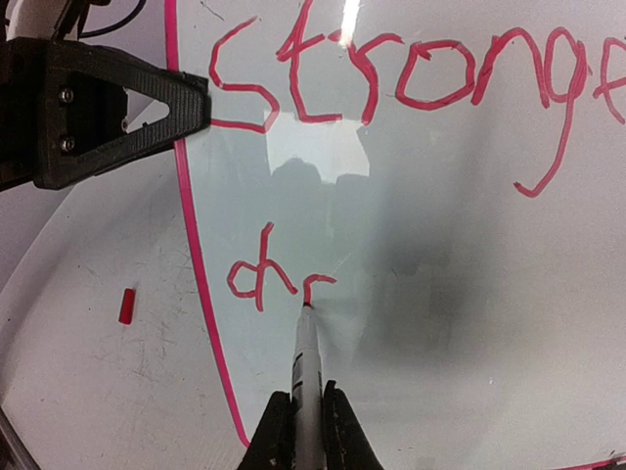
the part stroke at (x=261, y=277) behind the white marker at (x=305, y=363) (depth) (cm): 4.3
point (x=286, y=250) depth from viewpoint (cm): 14.1
depth diff point (x=107, y=374) - point (x=454, y=194) (cm): 18.0
lens-to-point (x=359, y=190) distance (cm): 12.5
farther of point (x=125, y=157) and point (x=424, y=356): point (x=424, y=356)
distance the part stroke at (x=261, y=277) to the white marker at (x=305, y=363) (cm): 5.3
sensor-to-point (x=247, y=232) distance (cm): 14.2
